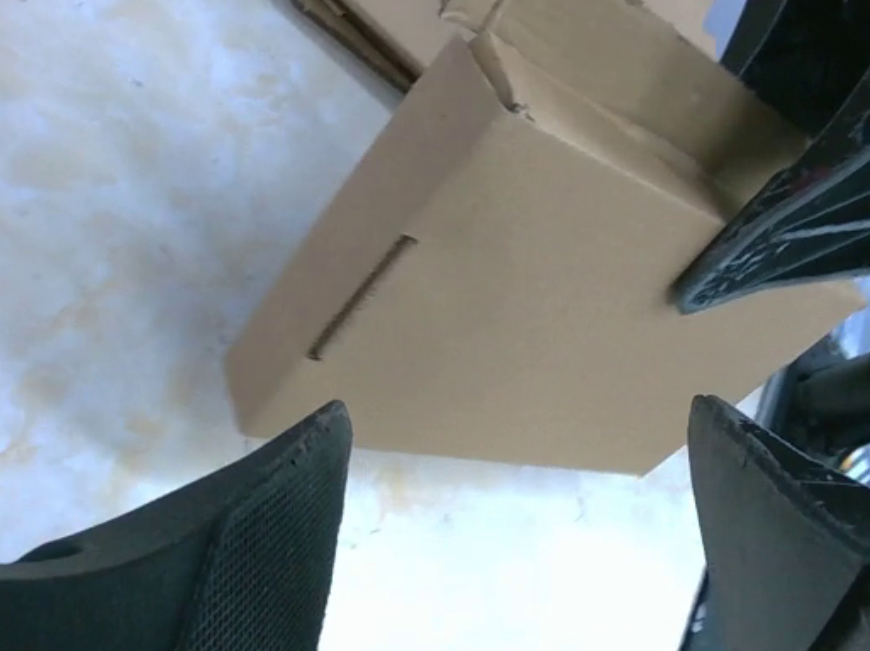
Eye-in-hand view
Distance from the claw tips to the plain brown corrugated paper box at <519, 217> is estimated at 5.7 cm.
